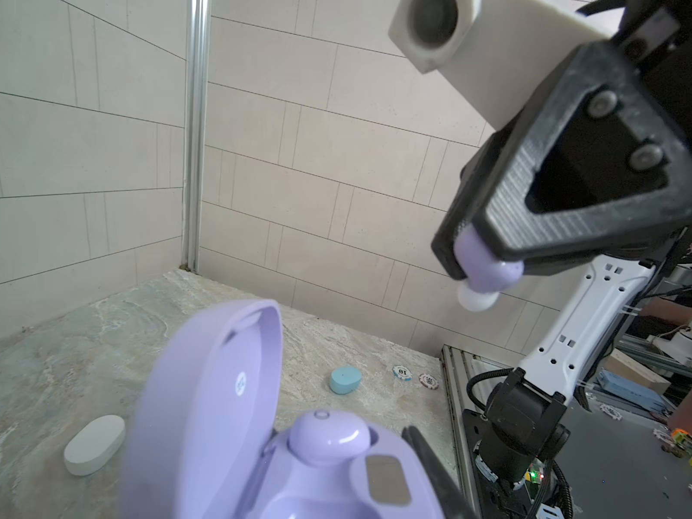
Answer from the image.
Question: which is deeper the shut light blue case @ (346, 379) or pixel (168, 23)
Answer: pixel (168, 23)

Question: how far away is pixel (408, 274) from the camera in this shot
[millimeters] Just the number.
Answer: 716

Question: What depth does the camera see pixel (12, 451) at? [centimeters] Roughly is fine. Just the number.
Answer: 30

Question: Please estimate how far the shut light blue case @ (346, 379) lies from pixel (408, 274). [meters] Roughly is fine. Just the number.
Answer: 0.31

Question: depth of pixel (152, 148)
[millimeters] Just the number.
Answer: 639

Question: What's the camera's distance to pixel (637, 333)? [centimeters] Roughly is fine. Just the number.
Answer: 108

